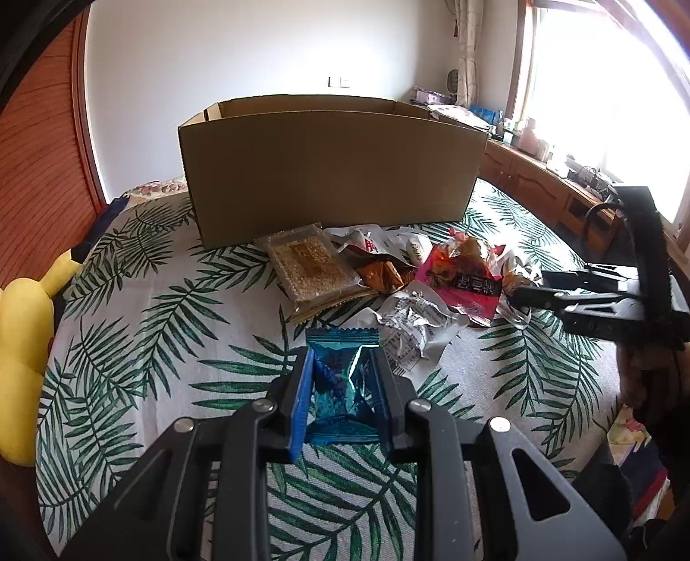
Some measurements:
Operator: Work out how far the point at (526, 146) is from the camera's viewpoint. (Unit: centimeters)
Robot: About 117.8 centimeters
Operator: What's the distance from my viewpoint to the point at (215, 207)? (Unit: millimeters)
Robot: About 202 millimeters
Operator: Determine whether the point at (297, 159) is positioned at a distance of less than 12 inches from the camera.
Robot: Yes
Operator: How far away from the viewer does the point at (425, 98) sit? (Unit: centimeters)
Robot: About 159.3 centimeters
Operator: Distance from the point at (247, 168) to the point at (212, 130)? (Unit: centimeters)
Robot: About 4.5 centimeters
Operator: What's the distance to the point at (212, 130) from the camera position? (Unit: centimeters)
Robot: About 15.4 centimeters
